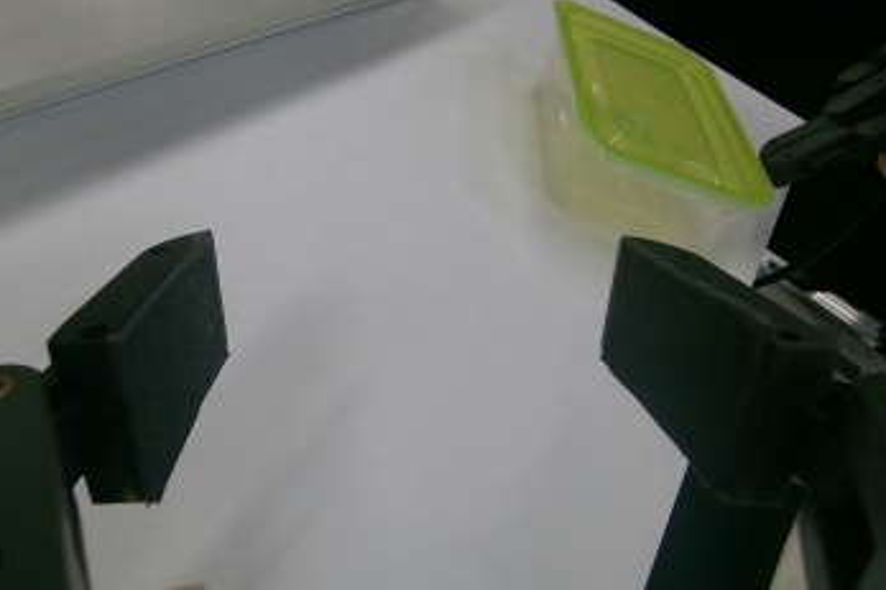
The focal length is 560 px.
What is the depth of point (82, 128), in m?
0.227
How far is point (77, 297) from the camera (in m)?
0.183
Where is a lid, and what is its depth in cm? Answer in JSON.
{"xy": [654, 105], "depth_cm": 30.9}
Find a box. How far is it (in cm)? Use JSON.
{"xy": [649, 157], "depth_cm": 26.3}
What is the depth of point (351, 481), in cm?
17.6
